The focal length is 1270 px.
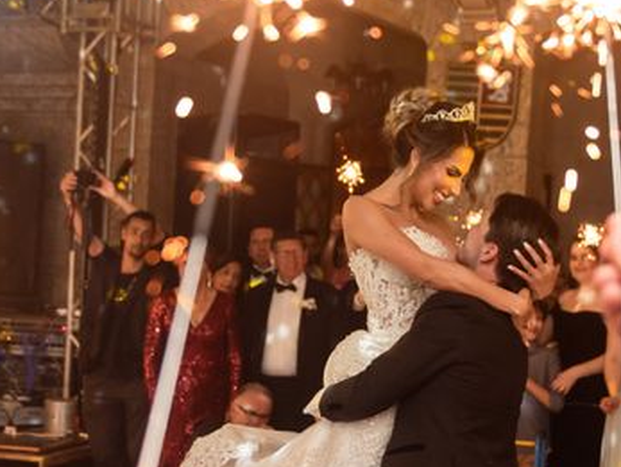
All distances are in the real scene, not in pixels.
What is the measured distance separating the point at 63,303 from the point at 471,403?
7074mm

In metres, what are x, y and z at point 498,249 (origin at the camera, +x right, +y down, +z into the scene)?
(0.44, 0.04, 2.98)

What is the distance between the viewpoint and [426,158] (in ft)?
10.6

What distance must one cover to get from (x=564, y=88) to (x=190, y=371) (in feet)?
13.2

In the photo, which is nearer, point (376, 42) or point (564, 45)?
point (564, 45)

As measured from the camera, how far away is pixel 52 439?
6160mm

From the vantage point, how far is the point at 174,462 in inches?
229

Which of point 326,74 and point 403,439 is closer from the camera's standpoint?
point 403,439

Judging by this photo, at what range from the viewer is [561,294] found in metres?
5.98

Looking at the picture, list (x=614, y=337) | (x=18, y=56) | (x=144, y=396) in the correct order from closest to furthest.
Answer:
(x=614, y=337) → (x=144, y=396) → (x=18, y=56)

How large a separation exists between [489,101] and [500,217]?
16.6ft

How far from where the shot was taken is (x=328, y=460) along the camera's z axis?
10.4 ft

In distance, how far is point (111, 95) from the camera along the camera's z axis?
26.0 ft

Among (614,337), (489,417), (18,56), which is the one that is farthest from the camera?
(18,56)

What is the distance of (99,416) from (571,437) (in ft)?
7.30

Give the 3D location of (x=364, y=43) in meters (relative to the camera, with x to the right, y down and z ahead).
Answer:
(0.49, -1.71, 11.55)

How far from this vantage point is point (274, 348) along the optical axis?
6.25 meters

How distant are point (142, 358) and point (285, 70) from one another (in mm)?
6141

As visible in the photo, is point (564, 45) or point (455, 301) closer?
point (455, 301)

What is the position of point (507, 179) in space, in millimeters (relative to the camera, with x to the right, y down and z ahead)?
(1234, -337, 7947)

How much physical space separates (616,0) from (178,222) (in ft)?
12.8

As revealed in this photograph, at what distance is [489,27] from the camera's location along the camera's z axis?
311 inches

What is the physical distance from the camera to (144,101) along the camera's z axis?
9004 millimetres
